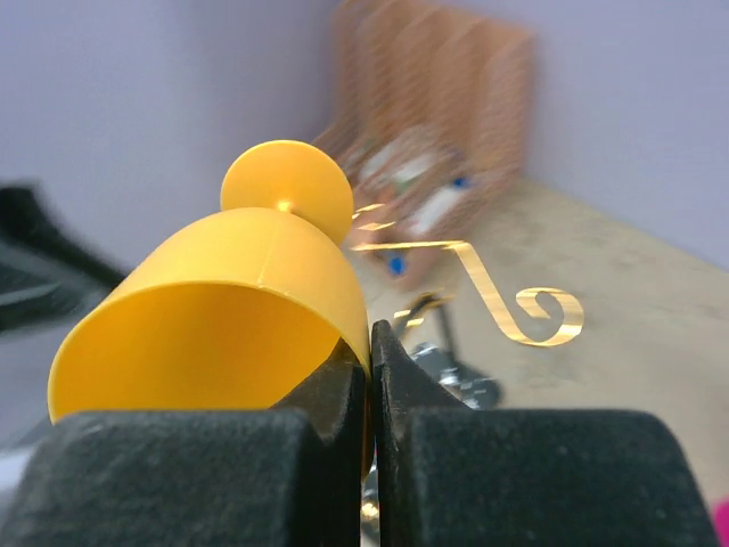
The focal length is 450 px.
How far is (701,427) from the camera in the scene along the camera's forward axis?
1.817ft

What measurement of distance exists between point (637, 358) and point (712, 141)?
0.290 meters

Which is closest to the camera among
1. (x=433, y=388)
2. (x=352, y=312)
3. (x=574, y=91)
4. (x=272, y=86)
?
(x=433, y=388)

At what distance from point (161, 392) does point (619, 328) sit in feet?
2.143

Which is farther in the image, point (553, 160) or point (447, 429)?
point (553, 160)

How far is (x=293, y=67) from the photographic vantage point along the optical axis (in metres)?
0.811

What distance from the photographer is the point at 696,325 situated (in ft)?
2.022

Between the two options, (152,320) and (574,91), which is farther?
(574,91)

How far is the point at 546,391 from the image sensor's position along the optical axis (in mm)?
620

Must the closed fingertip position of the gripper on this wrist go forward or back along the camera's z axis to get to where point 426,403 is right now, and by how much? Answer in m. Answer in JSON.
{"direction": "back", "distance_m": 0.069}

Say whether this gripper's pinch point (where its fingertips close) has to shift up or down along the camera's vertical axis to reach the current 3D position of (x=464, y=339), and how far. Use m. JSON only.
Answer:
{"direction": "down", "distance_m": 0.075}

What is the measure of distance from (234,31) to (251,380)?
28.11 inches

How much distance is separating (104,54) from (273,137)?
31.5 cm

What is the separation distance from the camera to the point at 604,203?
731mm

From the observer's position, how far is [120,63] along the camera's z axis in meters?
0.620

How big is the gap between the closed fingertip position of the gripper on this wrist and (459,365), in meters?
0.523

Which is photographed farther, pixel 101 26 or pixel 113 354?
pixel 101 26

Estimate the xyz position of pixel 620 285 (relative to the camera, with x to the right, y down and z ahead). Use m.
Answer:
(0.375, 0.009, 0.671)

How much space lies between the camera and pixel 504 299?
0.706 meters

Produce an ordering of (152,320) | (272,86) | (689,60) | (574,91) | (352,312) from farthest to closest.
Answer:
(272,86) > (574,91) > (689,60) > (152,320) > (352,312)

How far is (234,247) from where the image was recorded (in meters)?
0.113

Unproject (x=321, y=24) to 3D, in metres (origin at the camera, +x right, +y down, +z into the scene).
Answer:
(-0.092, -0.463, 0.806)

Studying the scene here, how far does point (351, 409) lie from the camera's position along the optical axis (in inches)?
3.11

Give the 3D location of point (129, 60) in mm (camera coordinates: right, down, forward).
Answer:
(-344, -310, 626)

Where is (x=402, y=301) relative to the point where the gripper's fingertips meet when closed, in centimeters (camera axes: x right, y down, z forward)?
(5.2, 2.0, 59.6)

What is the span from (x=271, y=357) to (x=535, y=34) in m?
0.624

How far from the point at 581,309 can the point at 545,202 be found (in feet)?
0.696
